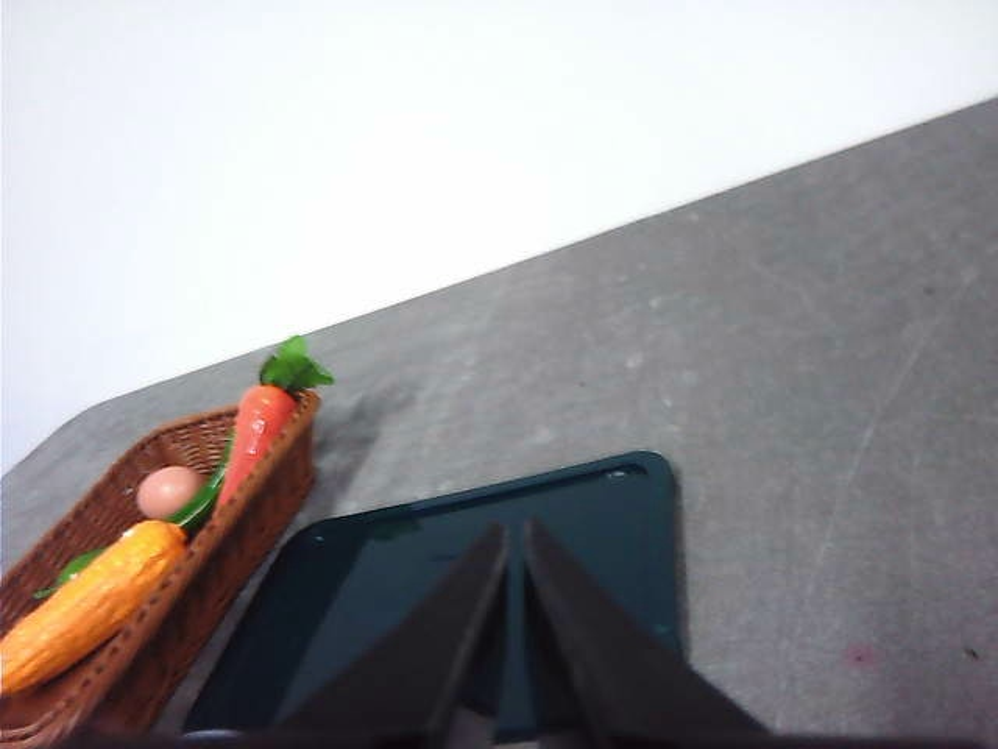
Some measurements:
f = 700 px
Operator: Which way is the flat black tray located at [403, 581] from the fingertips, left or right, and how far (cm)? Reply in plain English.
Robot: In the left-right direction, the flat black tray located at [403, 581] is displaced from the claw by 6.3cm left.
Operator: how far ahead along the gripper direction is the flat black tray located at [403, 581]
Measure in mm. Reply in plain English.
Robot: Only counting the approach direction, the flat black tray located at [403, 581] is forward of the fingertip plane by 231mm.
